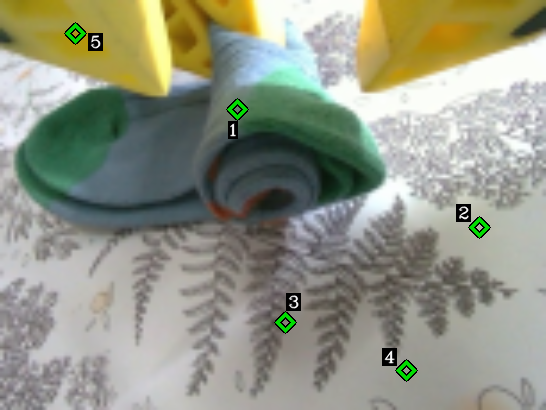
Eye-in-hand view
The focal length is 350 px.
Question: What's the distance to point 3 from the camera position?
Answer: Point 3 sits about 10.1 cm away.

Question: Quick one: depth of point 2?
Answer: Depth: 9.7 cm.

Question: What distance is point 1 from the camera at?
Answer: Roughly 8.8 cm.

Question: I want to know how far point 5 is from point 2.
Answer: roughly 11.1 cm

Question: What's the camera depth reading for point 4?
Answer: About 8.4 cm from the camera.

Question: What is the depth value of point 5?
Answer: Point 5 sits about 7.1 cm away.

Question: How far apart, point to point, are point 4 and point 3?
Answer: My estimate is 3.4 cm.

